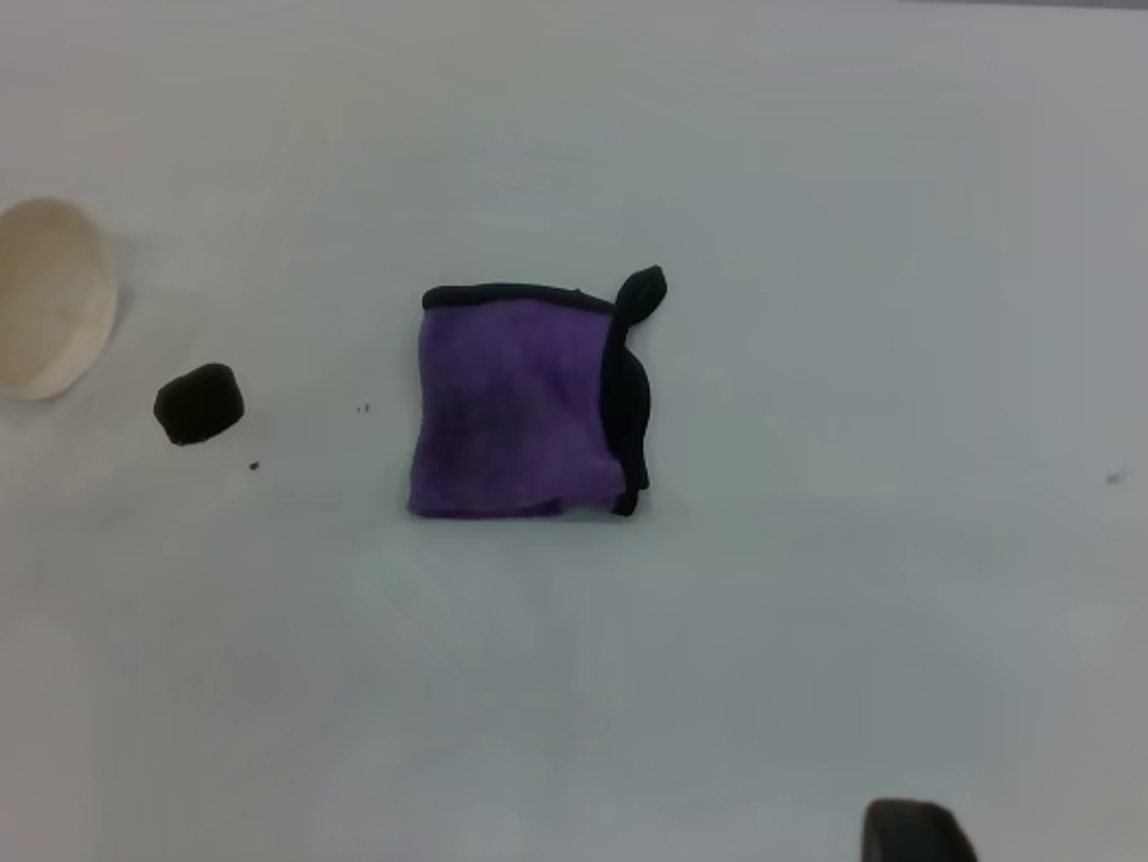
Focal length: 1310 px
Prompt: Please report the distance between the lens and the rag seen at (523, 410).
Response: 0.584 metres

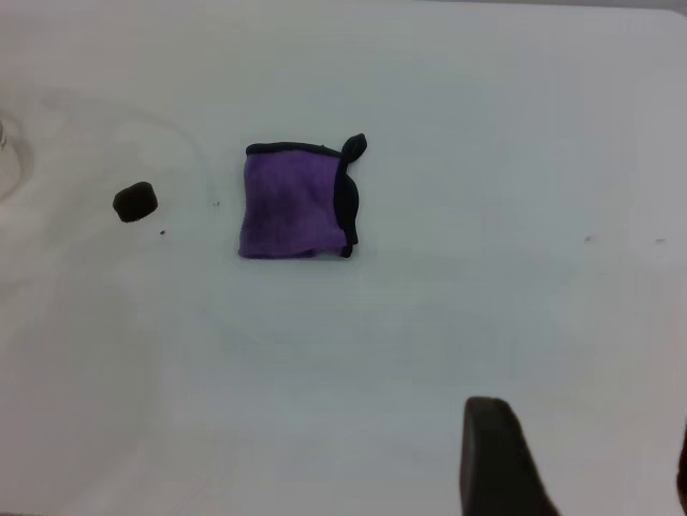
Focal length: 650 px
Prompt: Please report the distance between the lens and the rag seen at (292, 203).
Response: 0.585 metres

